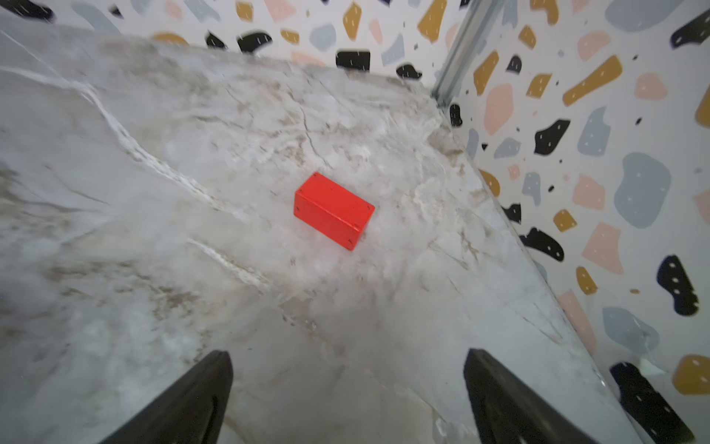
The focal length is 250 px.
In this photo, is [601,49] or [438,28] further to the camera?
[438,28]

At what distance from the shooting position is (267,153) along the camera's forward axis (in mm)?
245

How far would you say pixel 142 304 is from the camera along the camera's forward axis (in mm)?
151

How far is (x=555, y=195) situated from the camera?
0.29 meters

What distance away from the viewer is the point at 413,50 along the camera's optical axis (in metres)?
0.40

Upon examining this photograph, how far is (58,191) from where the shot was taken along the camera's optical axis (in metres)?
0.18

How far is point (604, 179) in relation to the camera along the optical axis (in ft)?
0.81

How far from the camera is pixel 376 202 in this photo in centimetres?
24.1

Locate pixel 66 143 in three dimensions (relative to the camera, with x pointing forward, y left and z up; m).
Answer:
(0.201, 0.229, 0.058)

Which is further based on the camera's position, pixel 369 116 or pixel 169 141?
pixel 369 116

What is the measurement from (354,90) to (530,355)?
0.34m

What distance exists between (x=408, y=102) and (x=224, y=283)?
13.06 inches

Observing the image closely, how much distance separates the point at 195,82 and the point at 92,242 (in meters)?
0.20

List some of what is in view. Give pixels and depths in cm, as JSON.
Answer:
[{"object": "small red block", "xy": [333, 209], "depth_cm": 18.8}]

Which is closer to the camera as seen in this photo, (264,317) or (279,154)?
(264,317)

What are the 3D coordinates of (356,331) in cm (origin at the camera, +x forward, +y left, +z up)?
(17.1, -0.5, -7.1)

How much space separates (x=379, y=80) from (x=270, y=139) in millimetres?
221

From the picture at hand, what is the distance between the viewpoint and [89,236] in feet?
0.54
